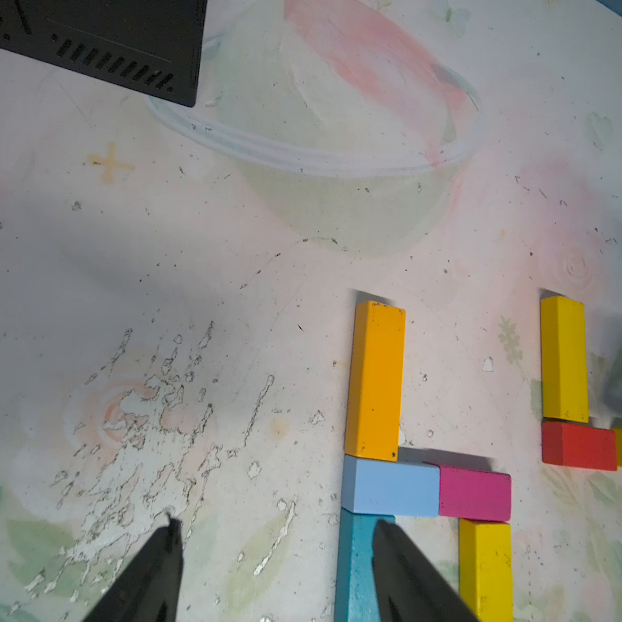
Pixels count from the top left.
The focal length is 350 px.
In the end effector frame, the vertical misalignment between the approach axis and the teal block located at column 356, row 571 is twelve centimetres down.
The forward offset of the teal block located at column 356, row 571 from the gripper's fingertips along the gripper's pointing direction is five centimetres.
To line up with the teal block located at column 356, row 571, the gripper must shift right.
